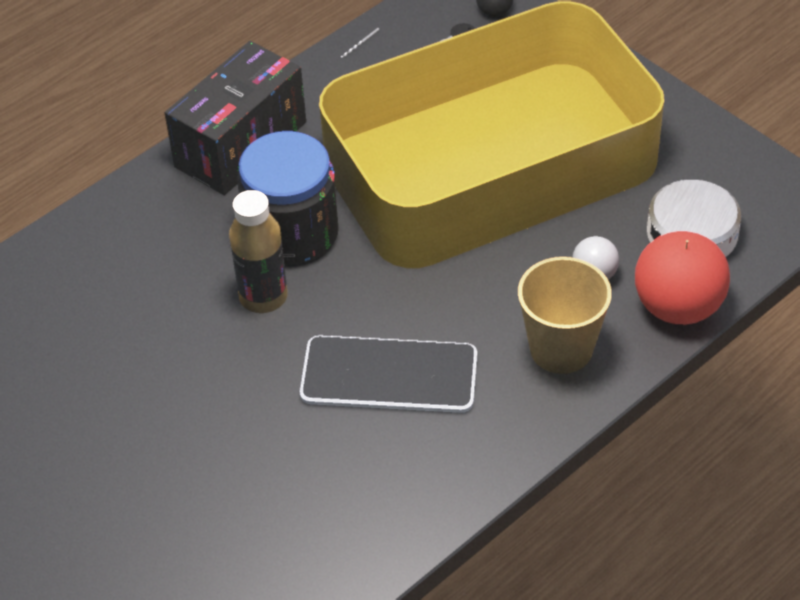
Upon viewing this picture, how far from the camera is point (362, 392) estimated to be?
159.0 centimetres

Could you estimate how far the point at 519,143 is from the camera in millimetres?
1788

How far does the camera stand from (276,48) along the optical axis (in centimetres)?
301.5

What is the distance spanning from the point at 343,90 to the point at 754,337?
1.043m

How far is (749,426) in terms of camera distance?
8.169 ft

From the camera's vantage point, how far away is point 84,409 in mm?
1598

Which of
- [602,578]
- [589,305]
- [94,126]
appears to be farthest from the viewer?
[94,126]

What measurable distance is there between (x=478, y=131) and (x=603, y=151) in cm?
16.1

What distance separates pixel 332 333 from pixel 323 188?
132 millimetres

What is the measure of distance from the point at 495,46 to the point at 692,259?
1.136ft

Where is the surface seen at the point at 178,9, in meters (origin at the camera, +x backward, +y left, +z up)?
(-3.086, 0.378, 0.495)

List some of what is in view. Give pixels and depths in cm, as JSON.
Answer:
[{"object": "box", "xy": [234, 114], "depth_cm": 172.1}, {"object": "bin", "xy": [489, 131], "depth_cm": 180.0}]

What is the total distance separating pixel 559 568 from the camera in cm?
235.4

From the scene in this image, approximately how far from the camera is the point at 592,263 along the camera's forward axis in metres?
1.642

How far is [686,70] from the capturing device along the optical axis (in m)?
2.949

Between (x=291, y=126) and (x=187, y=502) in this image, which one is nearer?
(x=187, y=502)

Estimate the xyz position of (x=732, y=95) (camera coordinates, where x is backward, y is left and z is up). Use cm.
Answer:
(-290.8, -53.5, 32.9)

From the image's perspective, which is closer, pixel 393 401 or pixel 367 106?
pixel 393 401
